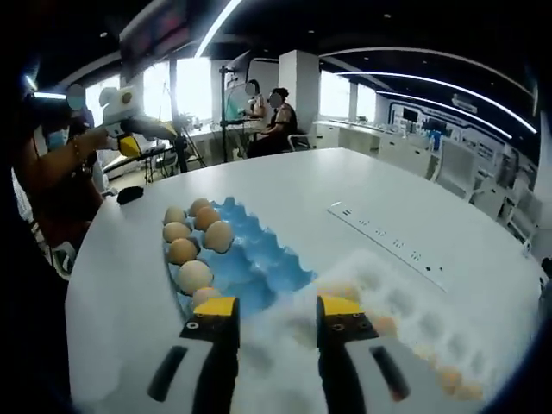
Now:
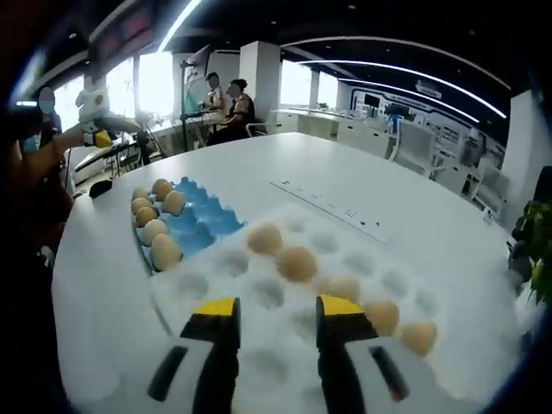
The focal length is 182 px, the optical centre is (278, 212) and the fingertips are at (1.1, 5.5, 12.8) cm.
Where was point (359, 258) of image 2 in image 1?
[427, 316]
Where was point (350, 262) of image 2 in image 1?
[422, 323]
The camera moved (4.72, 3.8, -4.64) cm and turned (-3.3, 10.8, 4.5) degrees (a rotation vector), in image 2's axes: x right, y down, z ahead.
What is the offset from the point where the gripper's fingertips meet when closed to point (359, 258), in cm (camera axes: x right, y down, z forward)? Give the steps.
Match in image 1: (427, 316)
Lens distortion: too large to triangulate
Depth by eye ≈ 19.7 cm
Right of the camera ≈ 9.6 cm
Down from the camera ≈ 5.5 cm
From the fingertips = (right, down, depth) - fingertips = (9.6, 5.5, 19.7) - (1.1, 5.5, 12.8) = (8.5, 0.0, 6.9) cm
Between the fingers? no
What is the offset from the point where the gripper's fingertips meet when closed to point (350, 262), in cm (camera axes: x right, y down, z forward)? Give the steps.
Match in image 1: (422, 323)
Lens distortion: too large to triangulate
Depth by eye ≈ 19.2 cm
Right of the camera ≈ 8.3 cm
Down from the camera ≈ 5.8 cm
From the fingertips = (right, down, depth) - fingertips = (8.3, 5.8, 19.2) - (1.1, 5.5, 12.8) = (7.2, 0.3, 6.4) cm
Between the fingers? no
